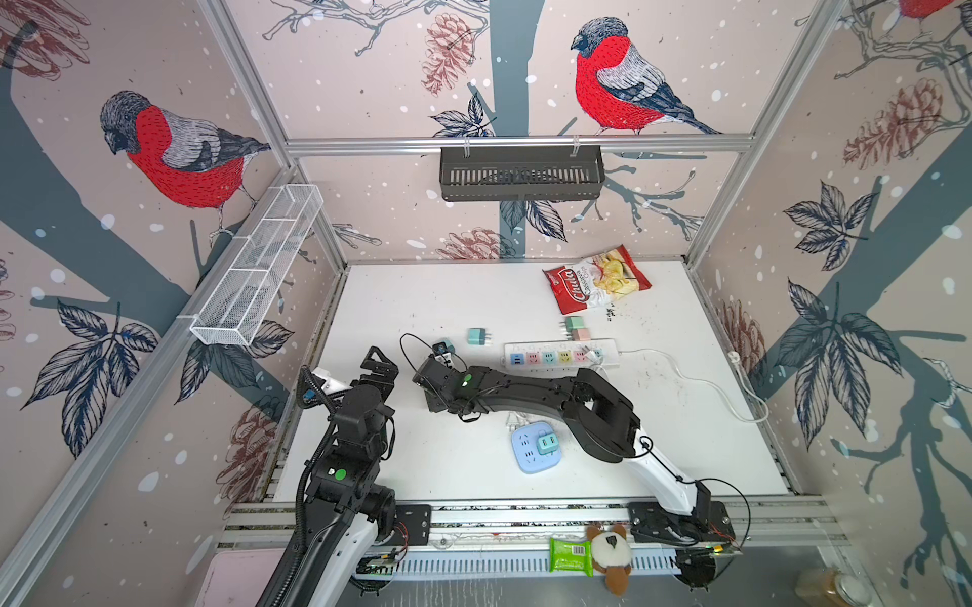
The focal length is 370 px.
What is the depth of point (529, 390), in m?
0.604
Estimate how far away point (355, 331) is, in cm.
106.5
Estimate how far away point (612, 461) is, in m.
0.549
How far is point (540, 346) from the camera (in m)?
0.990
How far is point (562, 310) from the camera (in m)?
1.102
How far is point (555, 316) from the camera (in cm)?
109.9
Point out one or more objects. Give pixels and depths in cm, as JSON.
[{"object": "green usb charger", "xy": [571, 322], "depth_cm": 104.7}, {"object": "red cassava chips bag", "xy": [592, 282], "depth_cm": 111.5}]
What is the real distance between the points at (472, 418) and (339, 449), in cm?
27.9
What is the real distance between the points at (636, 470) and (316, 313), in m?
0.999
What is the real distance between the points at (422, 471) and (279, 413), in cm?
42.6
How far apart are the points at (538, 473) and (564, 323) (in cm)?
41.8
